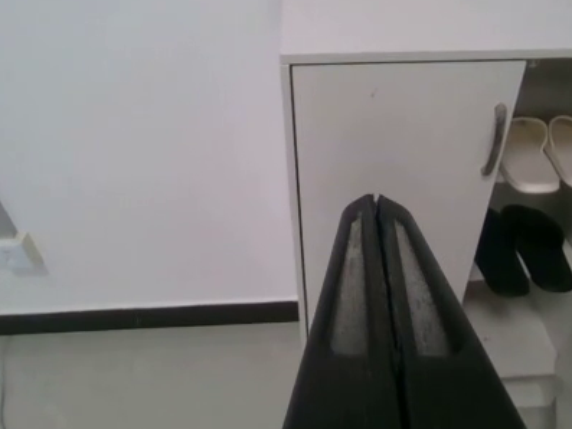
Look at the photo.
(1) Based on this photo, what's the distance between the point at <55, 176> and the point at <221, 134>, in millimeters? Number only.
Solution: 325
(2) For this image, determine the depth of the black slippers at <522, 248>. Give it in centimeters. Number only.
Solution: 82.0
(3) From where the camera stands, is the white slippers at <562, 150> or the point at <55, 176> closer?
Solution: white slippers at <562, 150>
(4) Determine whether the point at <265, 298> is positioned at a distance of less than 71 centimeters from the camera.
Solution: No.
